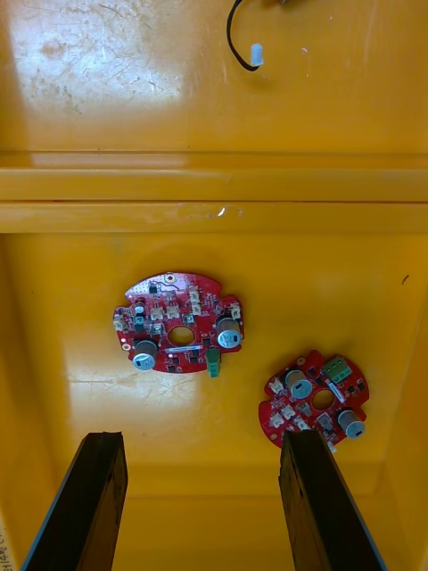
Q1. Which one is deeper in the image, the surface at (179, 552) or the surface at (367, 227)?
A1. the surface at (179, 552)

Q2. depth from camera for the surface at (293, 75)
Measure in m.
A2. approximately 0.204 m

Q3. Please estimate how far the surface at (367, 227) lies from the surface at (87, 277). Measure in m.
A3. approximately 0.182 m

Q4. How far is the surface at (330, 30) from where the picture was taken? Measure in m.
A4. approximately 0.196 m

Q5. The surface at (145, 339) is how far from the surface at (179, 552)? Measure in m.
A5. approximately 0.192 m

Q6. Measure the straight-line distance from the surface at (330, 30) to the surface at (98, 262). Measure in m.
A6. approximately 0.200 m

